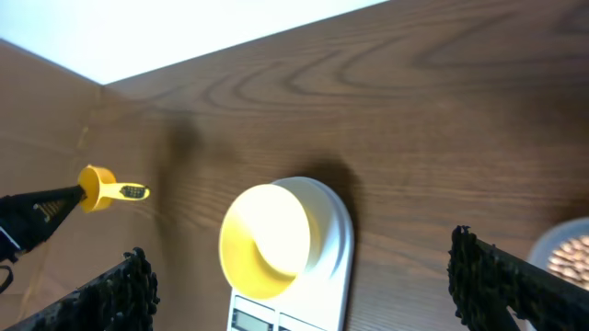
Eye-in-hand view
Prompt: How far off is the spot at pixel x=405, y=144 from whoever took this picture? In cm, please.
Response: approx. 34 centimeters

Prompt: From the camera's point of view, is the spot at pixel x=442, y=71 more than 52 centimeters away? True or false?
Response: false

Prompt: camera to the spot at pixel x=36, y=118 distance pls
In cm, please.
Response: approx. 77 centimeters

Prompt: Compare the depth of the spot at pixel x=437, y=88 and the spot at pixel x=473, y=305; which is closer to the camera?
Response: the spot at pixel x=473, y=305

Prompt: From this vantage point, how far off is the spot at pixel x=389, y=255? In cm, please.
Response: approx. 32 centimeters

